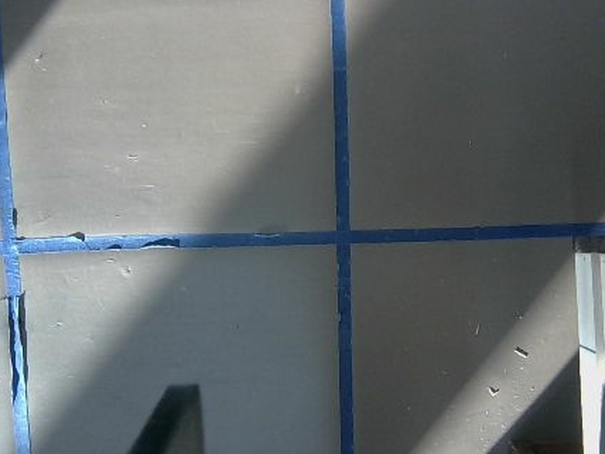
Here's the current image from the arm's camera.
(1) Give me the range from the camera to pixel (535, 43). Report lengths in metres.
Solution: About 0.460 metres
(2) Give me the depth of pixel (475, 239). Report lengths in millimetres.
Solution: About 465 millimetres
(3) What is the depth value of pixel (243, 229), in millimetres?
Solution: About 467 millimetres
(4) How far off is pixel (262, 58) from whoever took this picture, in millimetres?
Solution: About 460 millimetres
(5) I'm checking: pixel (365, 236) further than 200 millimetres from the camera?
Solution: Yes
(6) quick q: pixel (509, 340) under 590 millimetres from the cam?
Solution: Yes
